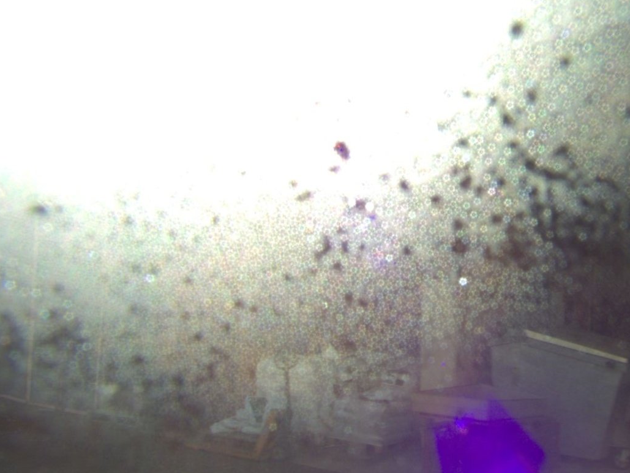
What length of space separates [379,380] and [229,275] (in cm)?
275

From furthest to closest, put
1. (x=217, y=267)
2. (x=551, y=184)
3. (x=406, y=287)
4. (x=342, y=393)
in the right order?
(x=551, y=184), (x=406, y=287), (x=217, y=267), (x=342, y=393)

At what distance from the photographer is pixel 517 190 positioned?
46.3ft

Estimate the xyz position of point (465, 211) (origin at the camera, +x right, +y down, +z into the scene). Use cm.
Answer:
(420, -68, 1653)

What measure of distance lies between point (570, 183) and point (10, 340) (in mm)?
11843

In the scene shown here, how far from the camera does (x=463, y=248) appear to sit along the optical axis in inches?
828

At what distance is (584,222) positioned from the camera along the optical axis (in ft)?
51.5

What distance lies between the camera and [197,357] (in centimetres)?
909

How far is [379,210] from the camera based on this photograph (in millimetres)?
17554

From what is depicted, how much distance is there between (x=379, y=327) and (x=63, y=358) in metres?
5.00

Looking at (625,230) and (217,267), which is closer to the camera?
(217,267)

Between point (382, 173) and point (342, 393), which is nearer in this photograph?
point (342, 393)

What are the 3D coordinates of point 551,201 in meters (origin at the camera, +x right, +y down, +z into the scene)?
(6.00, -0.90, 14.68)

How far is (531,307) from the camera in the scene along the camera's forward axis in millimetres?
8173

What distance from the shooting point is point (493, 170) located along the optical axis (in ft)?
43.3

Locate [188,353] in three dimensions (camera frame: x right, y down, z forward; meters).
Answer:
(-1.85, 1.70, 9.26)

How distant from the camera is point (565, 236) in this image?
1777cm

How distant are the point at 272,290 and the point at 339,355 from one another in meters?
1.32

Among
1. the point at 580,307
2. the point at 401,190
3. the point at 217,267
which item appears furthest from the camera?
the point at 401,190

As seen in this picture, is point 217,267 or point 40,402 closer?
point 217,267

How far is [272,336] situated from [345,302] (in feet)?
5.56

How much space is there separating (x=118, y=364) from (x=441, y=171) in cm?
787

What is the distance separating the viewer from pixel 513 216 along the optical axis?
16.4 m
